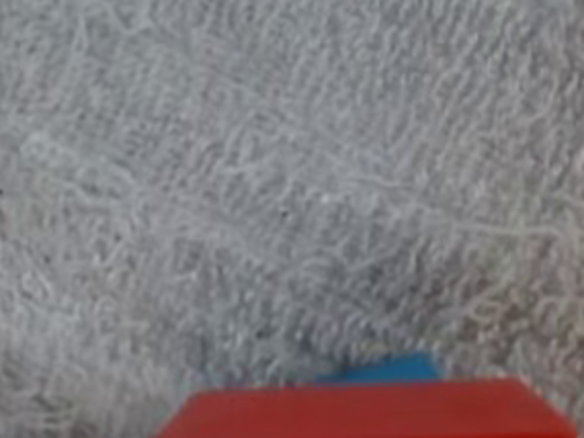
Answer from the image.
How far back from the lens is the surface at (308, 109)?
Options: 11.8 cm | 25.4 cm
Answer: 25.4 cm
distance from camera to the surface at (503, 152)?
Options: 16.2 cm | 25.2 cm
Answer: 25.2 cm
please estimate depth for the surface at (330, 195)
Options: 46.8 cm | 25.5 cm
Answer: 25.5 cm
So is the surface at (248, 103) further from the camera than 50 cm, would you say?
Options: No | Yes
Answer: No
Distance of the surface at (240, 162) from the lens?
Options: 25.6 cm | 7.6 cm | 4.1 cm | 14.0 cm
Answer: 25.6 cm
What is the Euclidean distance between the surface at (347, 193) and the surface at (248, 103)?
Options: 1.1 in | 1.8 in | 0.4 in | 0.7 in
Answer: 1.1 in
